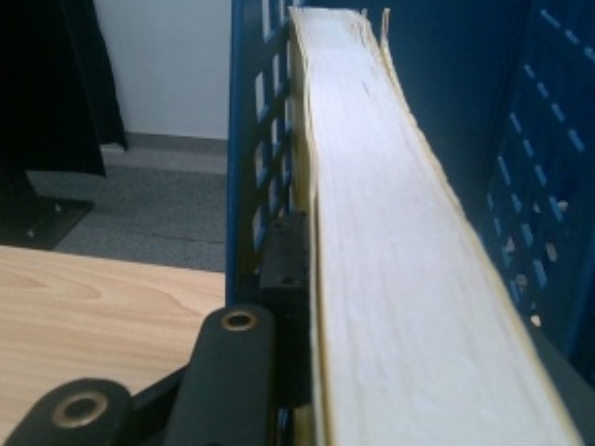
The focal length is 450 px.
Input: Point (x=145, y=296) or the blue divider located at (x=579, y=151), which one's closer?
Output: The blue divider located at (x=579, y=151).
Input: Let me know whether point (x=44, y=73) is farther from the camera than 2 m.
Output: No.
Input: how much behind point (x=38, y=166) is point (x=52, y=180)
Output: 0.33 m.
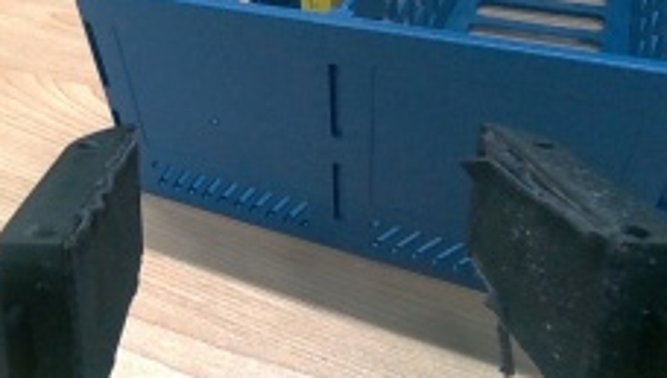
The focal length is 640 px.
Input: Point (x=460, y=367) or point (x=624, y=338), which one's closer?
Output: Point (x=624, y=338).
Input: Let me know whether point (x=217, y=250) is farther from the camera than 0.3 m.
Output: No.
